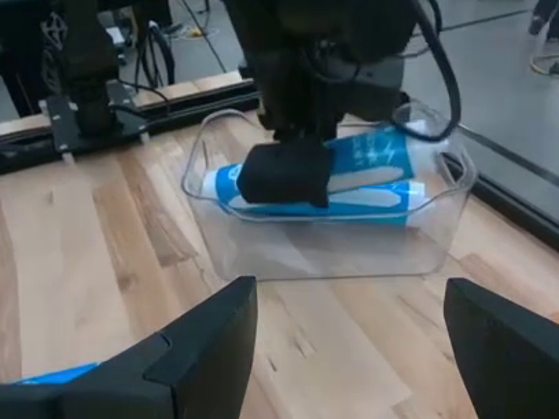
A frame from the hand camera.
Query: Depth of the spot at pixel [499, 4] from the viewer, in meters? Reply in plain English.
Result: The z-distance from the camera to the spot at pixel [499, 4] is 4.450 m.
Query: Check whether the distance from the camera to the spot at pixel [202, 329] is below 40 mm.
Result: No.
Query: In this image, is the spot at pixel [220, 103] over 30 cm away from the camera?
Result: Yes.
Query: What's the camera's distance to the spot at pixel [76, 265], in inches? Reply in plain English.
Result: In camera coordinates, the spot at pixel [76, 265] has a depth of 18.7 in.
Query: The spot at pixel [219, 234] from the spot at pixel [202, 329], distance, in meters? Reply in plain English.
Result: The distance of the spot at pixel [219, 234] from the spot at pixel [202, 329] is about 0.349 m.
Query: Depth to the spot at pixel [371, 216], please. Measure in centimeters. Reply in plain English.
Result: From the lens, the spot at pixel [371, 216] is about 41.0 cm away.
